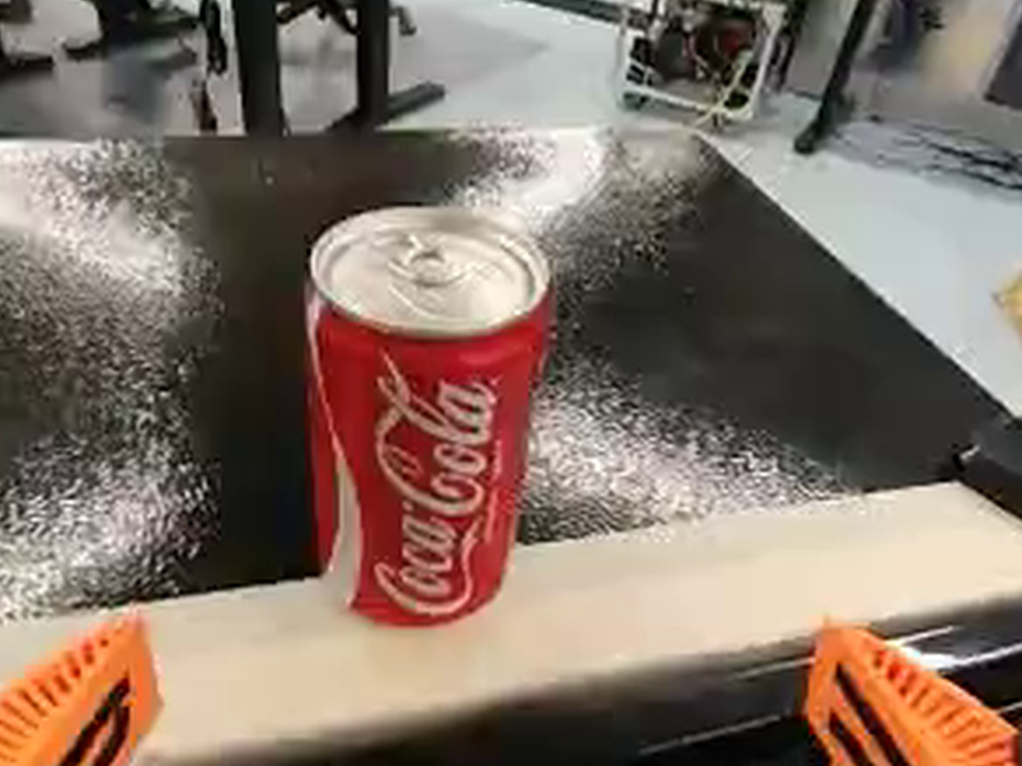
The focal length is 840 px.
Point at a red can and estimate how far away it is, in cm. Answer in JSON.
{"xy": [425, 302], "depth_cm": 18.8}
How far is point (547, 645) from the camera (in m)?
0.242
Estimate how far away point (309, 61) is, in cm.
294.7
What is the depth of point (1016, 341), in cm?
197.8
